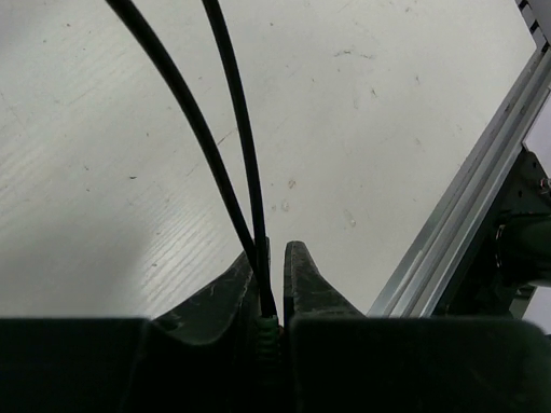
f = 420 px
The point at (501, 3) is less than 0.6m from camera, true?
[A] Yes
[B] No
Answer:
A
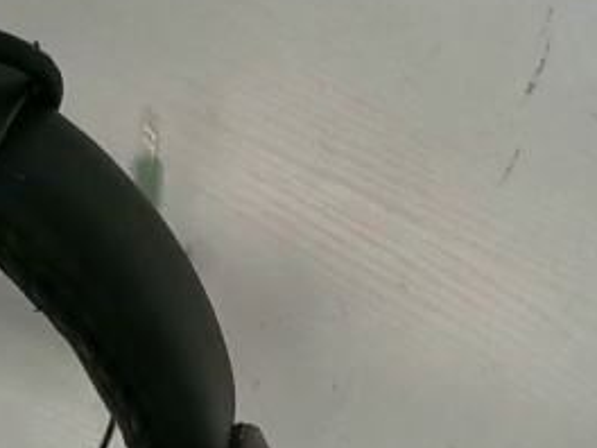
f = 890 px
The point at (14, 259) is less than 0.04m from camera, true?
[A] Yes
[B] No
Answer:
B
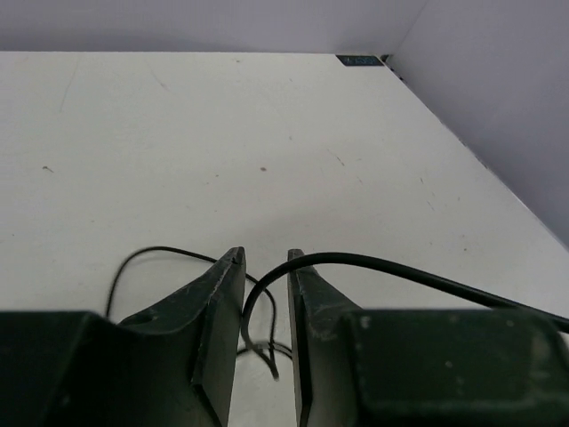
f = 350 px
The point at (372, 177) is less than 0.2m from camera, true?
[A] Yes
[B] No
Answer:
B
